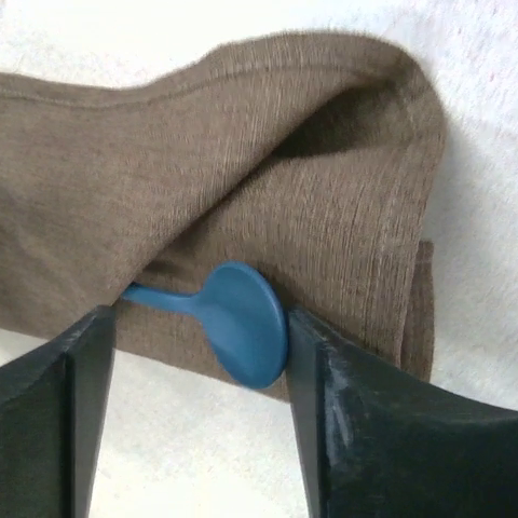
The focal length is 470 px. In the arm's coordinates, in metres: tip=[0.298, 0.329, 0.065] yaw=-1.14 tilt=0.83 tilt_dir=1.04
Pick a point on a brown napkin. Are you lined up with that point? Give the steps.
Brown napkin: pixel (256, 161)
Where the gripper would land if lowered straight down: (219, 302)
Error right in the picture: about 0.013 m
Error up in the picture: about 0.047 m
Picture right, in the arm's axes = (cos(yaw), sin(yaw)) = (cos(-1.14), sin(-1.14)) = (0.418, -0.909)
Picture up, in the arm's axes = (-sin(yaw), cos(yaw)) = (0.909, 0.418)
Move = error right * picture right + error up * picture up = 0.013 * (0.418, -0.909) + 0.047 * (0.909, 0.418) = (0.048, 0.008) m
Goal = tip + move = (0.298, 0.329) + (0.048, 0.008) = (0.346, 0.337) m
Length of the move = sqrt(0.048^2 + 0.008^2) = 0.049 m
Lined up (within 0.02 m)? 0.049 >= 0.02, so no
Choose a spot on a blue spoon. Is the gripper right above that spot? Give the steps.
Blue spoon: pixel (236, 308)
Where the gripper would land if lowered straight down: (219, 302)
Error right in the picture: about 0.008 m
Error up in the picture: about 0.000 m
Picture right, in the arm's axes = (cos(yaw), sin(yaw)) = (cos(-1.14), sin(-1.14)) = (0.418, -0.909)
Picture up, in the arm's axes = (-sin(yaw), cos(yaw)) = (0.909, 0.418)
Move = error right * picture right + error up * picture up = 0.008 * (0.418, -0.909) + 0.000 * (0.909, 0.418) = (0.003, -0.007) m
Goal = tip + move = (0.298, 0.329) + (0.003, -0.007) = (0.301, 0.322) m
Length of the move = sqrt(0.003^2 + (-0.007)^2) = 0.008 m
Lined up (within 0.02 m)? 0.008 < 0.02, so yes
